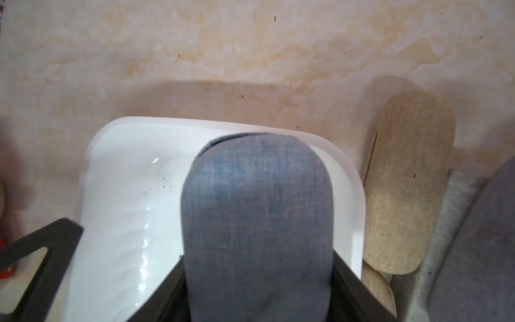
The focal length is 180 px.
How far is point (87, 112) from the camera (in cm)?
25.3
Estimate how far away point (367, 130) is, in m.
0.20
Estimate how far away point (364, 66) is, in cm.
20.4
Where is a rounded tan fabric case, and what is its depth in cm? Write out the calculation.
Location: (414, 138)
Endpoints: (387, 272), (421, 91)
Size in the image = √((421 - 387)² + (272 - 91)²) = 184 px
Actual size ≈ 15.8 cm
Depth = focal length × actual size / size in the image = 180 × 15.8 / 184 = 15.5 cm
